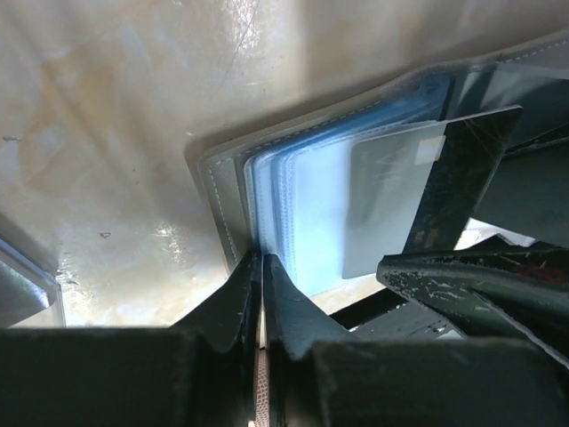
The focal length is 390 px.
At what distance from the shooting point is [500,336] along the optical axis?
122mm

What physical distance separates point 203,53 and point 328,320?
6.7cm

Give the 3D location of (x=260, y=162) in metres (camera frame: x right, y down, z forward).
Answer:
(-0.007, -0.015, 0.113)

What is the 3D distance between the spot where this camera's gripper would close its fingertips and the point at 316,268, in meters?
0.028

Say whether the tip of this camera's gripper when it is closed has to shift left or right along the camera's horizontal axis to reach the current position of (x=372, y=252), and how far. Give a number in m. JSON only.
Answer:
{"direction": "right", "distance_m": 0.047}

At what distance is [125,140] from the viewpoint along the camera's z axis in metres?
0.094

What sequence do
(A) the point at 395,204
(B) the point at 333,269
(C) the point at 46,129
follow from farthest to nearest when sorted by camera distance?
1. (B) the point at 333,269
2. (A) the point at 395,204
3. (C) the point at 46,129

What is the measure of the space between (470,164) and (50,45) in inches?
5.25

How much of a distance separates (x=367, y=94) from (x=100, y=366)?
109mm

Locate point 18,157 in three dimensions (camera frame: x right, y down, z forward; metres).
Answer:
(-0.062, -0.013, 0.084)

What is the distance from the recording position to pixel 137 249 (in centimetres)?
12.3

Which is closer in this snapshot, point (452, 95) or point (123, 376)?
point (123, 376)

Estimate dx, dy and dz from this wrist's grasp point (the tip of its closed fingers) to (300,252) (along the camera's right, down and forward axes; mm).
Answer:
(16, -4, 3)

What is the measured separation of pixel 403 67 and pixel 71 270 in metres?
0.121

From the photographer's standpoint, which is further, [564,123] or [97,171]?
[564,123]

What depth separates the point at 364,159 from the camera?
127 millimetres

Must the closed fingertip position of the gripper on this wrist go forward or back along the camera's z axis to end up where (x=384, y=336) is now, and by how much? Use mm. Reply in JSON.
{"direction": "forward", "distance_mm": 159}

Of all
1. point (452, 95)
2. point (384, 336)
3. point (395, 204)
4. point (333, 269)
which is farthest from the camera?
point (384, 336)

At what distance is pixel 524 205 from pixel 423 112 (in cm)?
5.9

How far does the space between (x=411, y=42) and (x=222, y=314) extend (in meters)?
0.094

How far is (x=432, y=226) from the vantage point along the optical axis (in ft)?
0.532

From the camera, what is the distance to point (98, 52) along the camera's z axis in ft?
0.255

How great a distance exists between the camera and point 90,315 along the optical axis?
0.134 meters

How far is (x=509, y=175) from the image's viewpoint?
14.6cm

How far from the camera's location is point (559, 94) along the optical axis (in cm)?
13.3

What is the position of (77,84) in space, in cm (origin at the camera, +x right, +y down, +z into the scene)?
(-4.5, -2.8, 8.0)

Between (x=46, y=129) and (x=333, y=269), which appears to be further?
(x=333, y=269)
